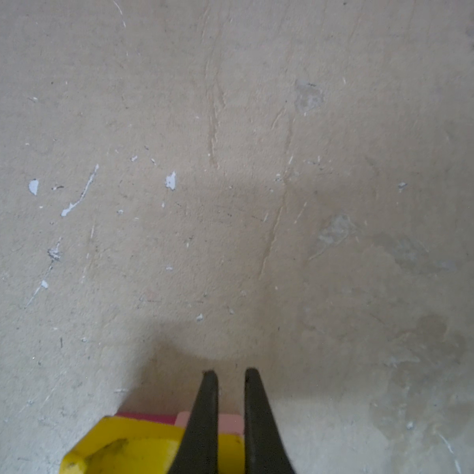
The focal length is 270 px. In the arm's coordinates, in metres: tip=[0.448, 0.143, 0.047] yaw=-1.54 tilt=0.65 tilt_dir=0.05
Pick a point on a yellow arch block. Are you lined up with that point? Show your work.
Yellow arch block: at (131, 446)
Where the gripper would land if it went straight down: (224, 363)
Offset right in the image ~ -0.033 m
Offset up in the image ~ -0.017 m
Image right, in the arm's axes = (cos(yaw), sin(yaw)) = (cos(-1.54), sin(-1.54)) = (0.031, -1.000)
Image up, in the arm's axes = (-sin(yaw), cos(yaw)) = (1.000, 0.031)
Move = offset right * image right + offset up * image up = -0.033 * (0.031, -1.000) + (-0.017) * (1.000, 0.031) = (-0.018, 0.032) m
New position = tip + move = (0.448, 0.143) + (-0.018, 0.032) = (0.430, 0.175) m
Length of the move = sqrt((-0.018)**2 + 0.032**2) = 0.037 m
Lined up (within 0.02 m)? 0.037 >= 0.02, so no
